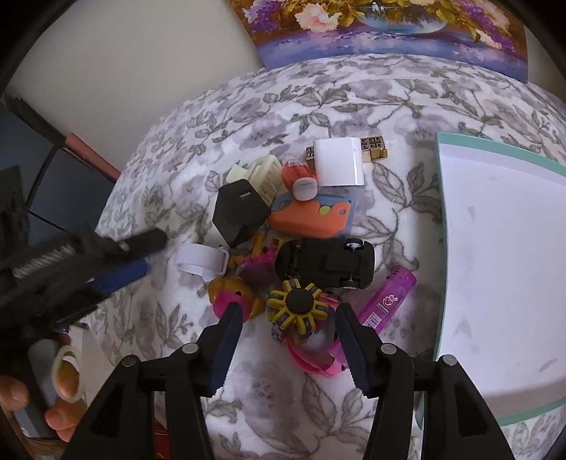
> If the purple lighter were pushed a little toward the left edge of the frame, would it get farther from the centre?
No
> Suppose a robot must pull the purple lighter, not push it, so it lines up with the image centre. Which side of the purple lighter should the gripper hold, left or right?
Left
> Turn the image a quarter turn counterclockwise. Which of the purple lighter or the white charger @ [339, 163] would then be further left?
The white charger
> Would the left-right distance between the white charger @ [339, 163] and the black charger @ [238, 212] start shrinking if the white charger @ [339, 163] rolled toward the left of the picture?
Yes
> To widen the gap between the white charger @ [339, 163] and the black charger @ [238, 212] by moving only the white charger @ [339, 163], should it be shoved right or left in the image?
Right
